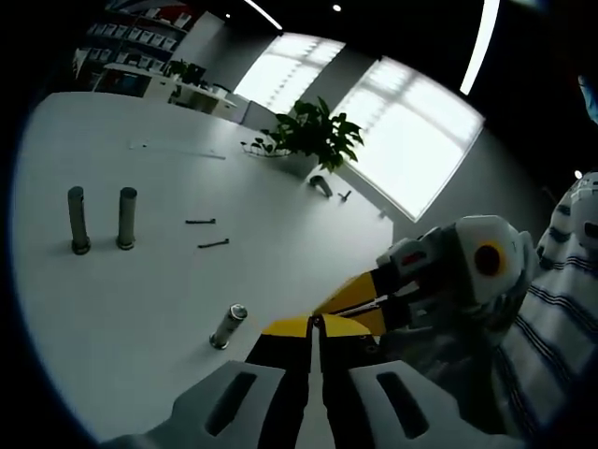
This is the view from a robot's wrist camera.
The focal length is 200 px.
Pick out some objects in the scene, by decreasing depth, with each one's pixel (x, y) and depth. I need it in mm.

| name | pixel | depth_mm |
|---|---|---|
| green potted plant | [304, 138] | 780 |
| dark metal cylinder | [236, 313] | 121 |

